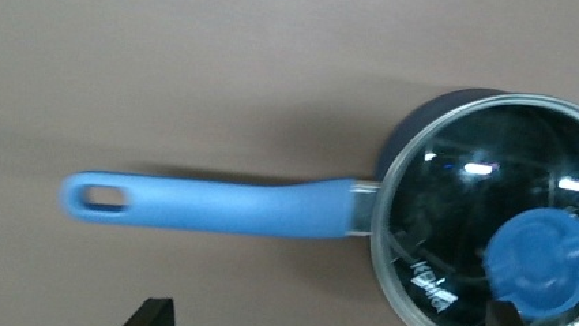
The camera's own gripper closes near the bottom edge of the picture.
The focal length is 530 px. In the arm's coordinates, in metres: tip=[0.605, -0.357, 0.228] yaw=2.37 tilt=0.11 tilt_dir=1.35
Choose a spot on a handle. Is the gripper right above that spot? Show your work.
Handle: at (314, 210)
Spot straight below the gripper: (332, 135)
Gap right in the picture ≈ -0.012 m
Gap up in the picture ≈ -0.026 m
Picture right, in the arm's axes = (cos(yaw), sin(yaw)) = (cos(2.37), sin(2.37)) = (-0.717, 0.697)
Picture up, in the arm's axes = (-sin(yaw), cos(yaw)) = (-0.697, -0.717)
Move = gap right * picture right + gap up * picture up = -0.012 * (-0.717, 0.697) + (-0.026) * (-0.697, -0.717) = (0.027, 0.010) m
Goal = tip + move = (0.605, -0.357) + (0.027, 0.010) = (0.632, -0.347) m
Distance to move = sqrt(0.027^2 + 0.010^2) = 0.029 m
Lined up (within 0.02 m)? 0.029 >= 0.02, so no
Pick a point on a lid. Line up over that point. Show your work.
Lid: at (514, 201)
Spot straight below the gripper: (332, 135)
Gap right in the picture ≈ 0.111 m
Gap up in the picture ≈ -0.025 m
Picture right, in the arm's axes = (cos(yaw), sin(yaw)) = (cos(2.37), sin(2.37)) = (-0.717, 0.697)
Picture up, in the arm's axes = (-sin(yaw), cos(yaw)) = (-0.697, -0.717)
Move = gap right * picture right + gap up * picture up = 0.111 * (-0.717, 0.697) + (-0.025) * (-0.697, -0.717) = (-0.062, 0.095) m
Goal = tip + move = (0.605, -0.357) + (-0.062, 0.095) = (0.543, -0.262) m
Distance to move = sqrt((-0.062)^2 + 0.095^2) = 0.113 m
Lined up before moving (within 0.02 m)? 0.113 >= 0.02, so no
